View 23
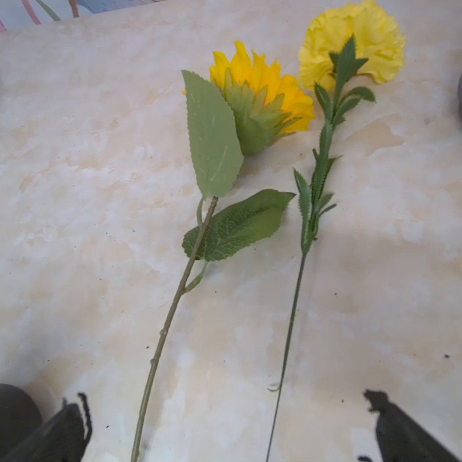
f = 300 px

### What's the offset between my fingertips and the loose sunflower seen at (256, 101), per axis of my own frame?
17 mm right / 85 mm up / 169 mm forward

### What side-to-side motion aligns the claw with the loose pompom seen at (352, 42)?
89 mm right

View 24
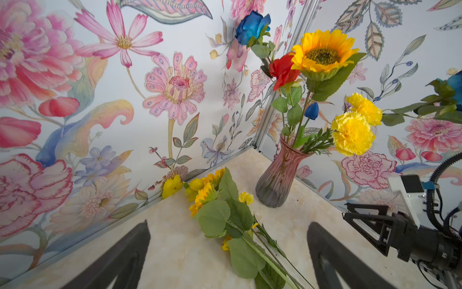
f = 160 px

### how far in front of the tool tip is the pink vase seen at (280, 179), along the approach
about 319 mm

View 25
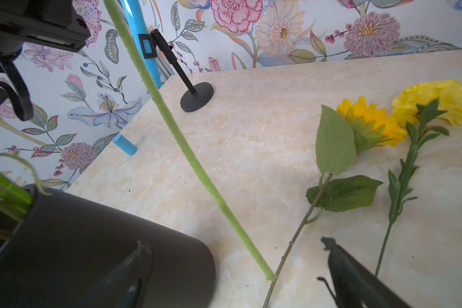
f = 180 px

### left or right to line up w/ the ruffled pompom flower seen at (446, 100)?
right

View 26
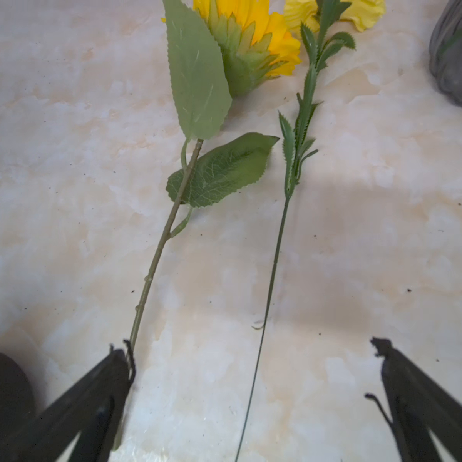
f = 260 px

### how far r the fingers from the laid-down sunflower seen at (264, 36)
about 186 mm

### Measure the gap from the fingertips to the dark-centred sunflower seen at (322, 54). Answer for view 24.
about 271 mm

